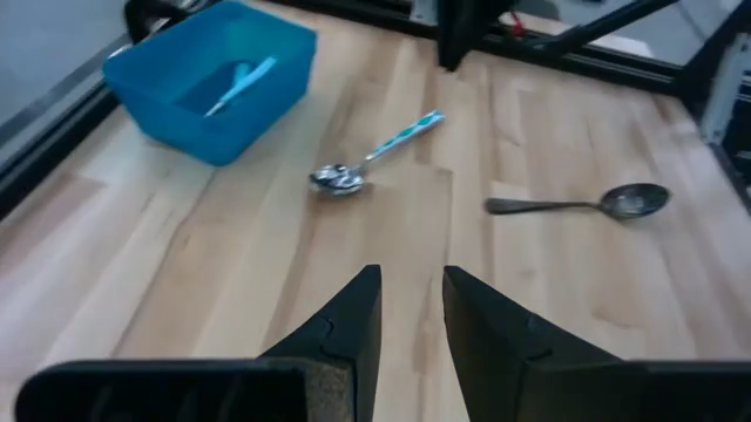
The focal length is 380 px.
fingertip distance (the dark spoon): 38.8 centimetres.
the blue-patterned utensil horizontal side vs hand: Left.
